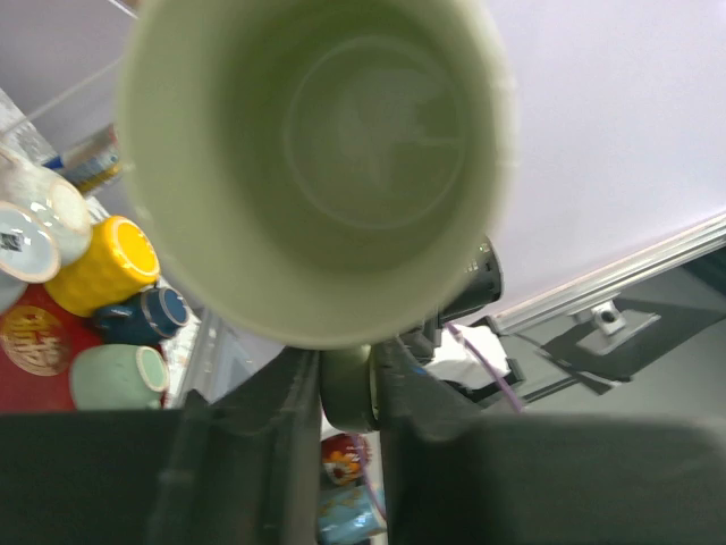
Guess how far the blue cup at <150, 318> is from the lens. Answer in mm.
The camera is 485 millimetres from the blue cup at <150, 318>.
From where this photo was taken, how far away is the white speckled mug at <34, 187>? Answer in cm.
Approximately 37.2 centimetres.
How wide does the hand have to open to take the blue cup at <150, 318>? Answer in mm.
roughly 59 millimetres
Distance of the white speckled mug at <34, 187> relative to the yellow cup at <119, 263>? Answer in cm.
It comes to 10.3 centimetres.
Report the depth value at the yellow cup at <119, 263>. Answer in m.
Somewhere near 0.447 metres.
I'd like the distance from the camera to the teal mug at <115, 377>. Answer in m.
About 0.428 metres.
